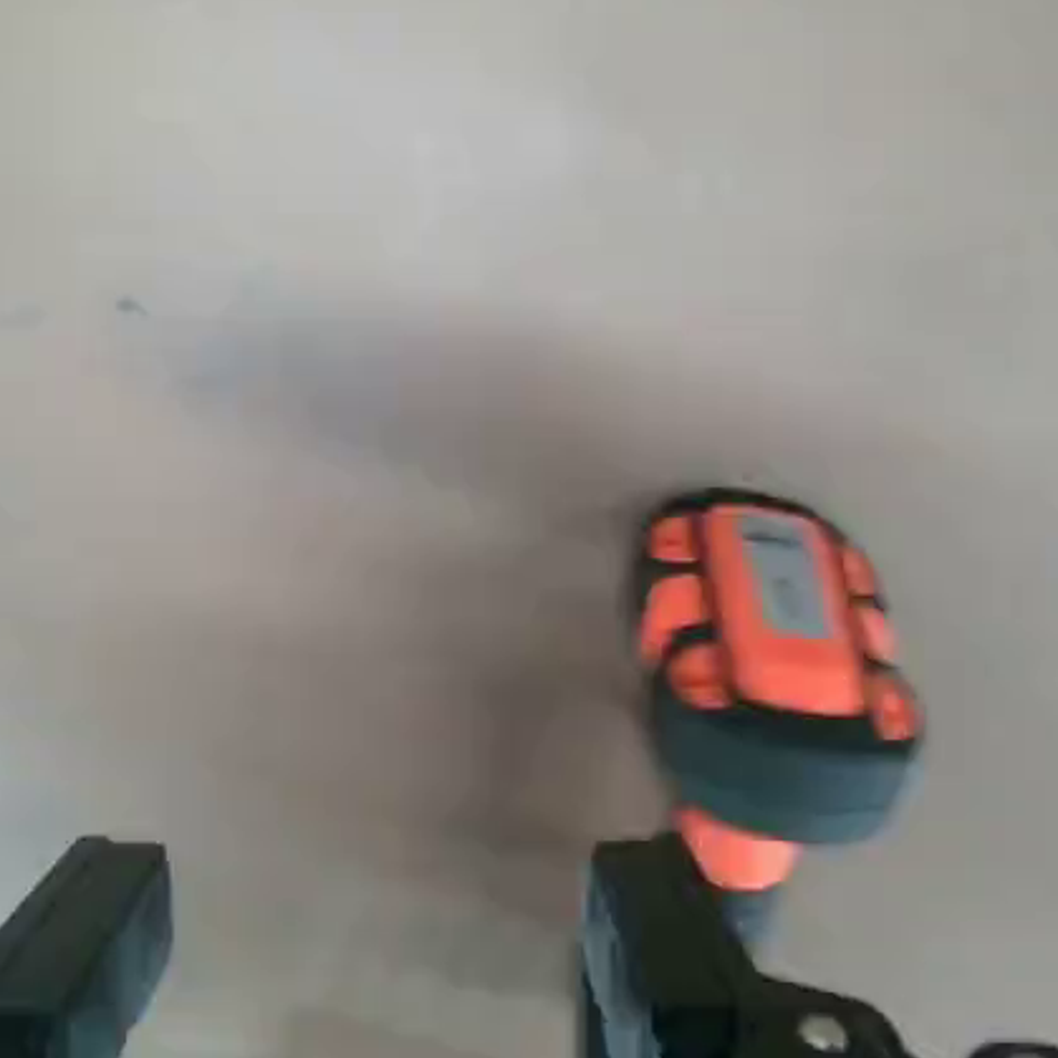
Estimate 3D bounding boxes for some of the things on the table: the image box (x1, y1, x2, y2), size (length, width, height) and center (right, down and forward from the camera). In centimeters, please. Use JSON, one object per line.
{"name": "orange and black screwdriver", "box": [631, 490, 922, 937], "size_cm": [10.1, 6.7, 9.4], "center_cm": [5.5, 4.3, 28.3]}

